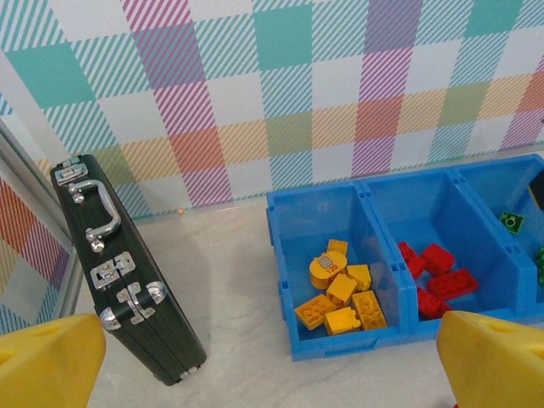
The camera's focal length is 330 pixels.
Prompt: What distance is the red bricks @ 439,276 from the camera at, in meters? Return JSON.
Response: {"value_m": 0.509}

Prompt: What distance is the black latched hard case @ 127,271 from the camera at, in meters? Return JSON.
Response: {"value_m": 0.332}

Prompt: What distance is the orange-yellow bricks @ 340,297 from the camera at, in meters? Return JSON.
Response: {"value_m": 0.487}

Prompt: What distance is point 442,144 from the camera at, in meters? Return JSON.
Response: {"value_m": 0.717}

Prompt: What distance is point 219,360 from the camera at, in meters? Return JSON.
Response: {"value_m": 0.475}

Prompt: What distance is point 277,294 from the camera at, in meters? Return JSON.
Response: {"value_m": 0.541}

